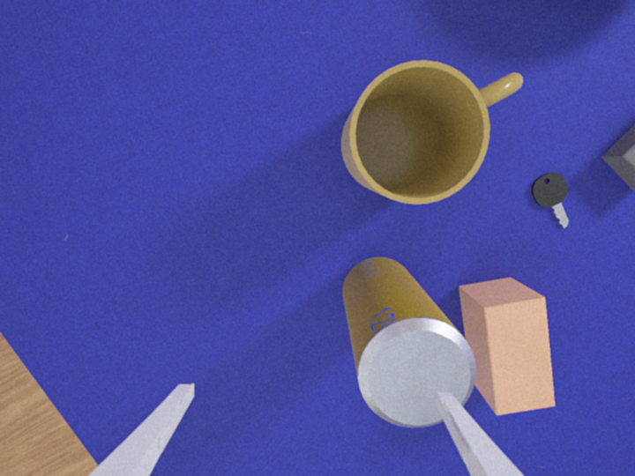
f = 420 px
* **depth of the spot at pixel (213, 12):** 0.283 m
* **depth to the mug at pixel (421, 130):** 0.292 m
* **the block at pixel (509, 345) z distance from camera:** 0.269 m
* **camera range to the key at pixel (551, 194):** 0.300 m
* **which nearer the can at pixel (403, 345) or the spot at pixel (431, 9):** the can at pixel (403, 345)
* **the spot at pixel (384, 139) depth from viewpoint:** 0.293 m
